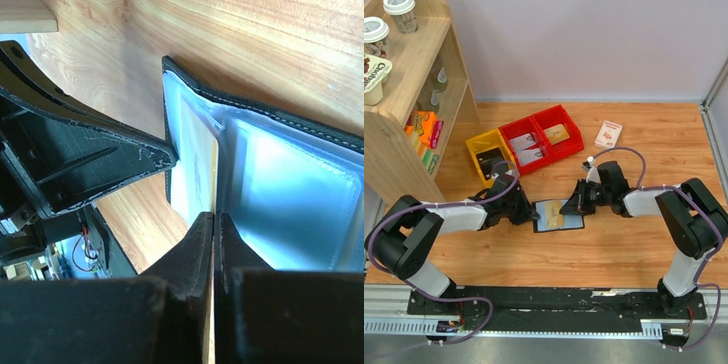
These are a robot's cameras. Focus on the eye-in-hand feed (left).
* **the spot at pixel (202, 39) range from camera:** 16.1 cm
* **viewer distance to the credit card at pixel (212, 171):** 15.4 cm
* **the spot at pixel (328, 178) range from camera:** 11.0 cm
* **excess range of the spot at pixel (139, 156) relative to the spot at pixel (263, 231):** 5.0 cm
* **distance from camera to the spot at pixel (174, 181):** 21.2 cm
